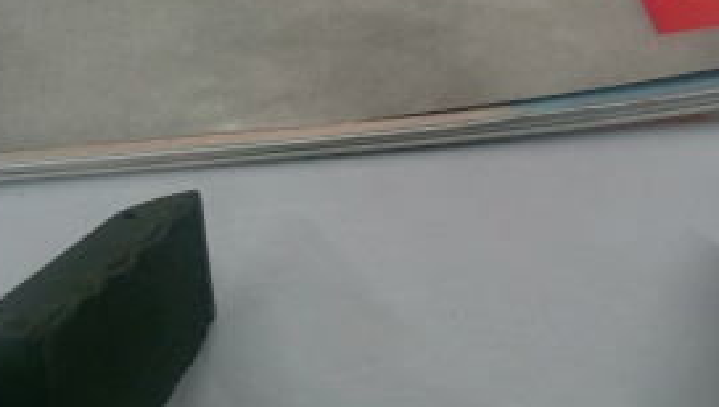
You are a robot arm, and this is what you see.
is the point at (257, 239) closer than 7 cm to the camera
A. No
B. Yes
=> A. No
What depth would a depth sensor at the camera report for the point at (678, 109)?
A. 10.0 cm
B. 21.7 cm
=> A. 10.0 cm
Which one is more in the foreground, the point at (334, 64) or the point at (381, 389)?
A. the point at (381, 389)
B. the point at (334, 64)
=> A. the point at (381, 389)
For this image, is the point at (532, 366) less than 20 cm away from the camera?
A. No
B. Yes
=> B. Yes
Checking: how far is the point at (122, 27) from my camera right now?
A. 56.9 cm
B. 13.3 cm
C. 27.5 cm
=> B. 13.3 cm
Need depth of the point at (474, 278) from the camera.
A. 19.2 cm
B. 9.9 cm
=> B. 9.9 cm
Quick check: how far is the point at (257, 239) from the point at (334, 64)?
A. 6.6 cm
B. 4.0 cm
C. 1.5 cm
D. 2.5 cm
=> B. 4.0 cm
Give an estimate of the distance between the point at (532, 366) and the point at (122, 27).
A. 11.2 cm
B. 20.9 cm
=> A. 11.2 cm
